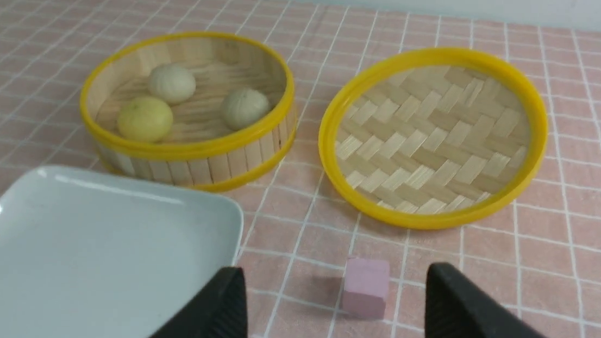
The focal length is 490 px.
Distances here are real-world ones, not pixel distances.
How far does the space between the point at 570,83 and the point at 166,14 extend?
58.9 centimetres

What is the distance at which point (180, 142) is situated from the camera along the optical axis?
1.711ft

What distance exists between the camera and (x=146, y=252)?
0.445 m

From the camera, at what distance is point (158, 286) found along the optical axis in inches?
16.55

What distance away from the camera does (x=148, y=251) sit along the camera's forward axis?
1.461 ft

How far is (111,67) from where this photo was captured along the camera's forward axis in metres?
0.572

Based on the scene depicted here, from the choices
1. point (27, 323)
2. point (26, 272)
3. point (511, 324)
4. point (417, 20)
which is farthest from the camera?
point (417, 20)

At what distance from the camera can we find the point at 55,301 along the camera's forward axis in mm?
414

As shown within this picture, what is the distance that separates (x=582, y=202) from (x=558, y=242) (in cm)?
6.3

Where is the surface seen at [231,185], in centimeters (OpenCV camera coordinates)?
(-7.0, 1.6, 50.1)

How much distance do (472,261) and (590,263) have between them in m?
0.102

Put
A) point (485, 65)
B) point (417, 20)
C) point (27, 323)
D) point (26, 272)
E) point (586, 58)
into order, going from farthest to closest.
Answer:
point (417, 20), point (586, 58), point (485, 65), point (26, 272), point (27, 323)

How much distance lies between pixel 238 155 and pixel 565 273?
0.313 metres

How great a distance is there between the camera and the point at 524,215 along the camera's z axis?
0.467m

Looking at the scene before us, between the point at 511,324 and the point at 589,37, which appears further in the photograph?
the point at 589,37

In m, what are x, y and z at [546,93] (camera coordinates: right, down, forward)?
(0.305, -0.094, 0.605)

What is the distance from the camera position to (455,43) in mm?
696

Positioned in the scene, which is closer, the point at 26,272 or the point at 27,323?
the point at 27,323

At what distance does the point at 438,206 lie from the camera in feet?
1.499

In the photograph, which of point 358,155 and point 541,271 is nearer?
point 541,271

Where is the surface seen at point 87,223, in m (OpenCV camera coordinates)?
(-0.199, 0.051, 0.470)

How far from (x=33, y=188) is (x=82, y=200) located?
49 millimetres

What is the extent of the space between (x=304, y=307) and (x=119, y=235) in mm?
185
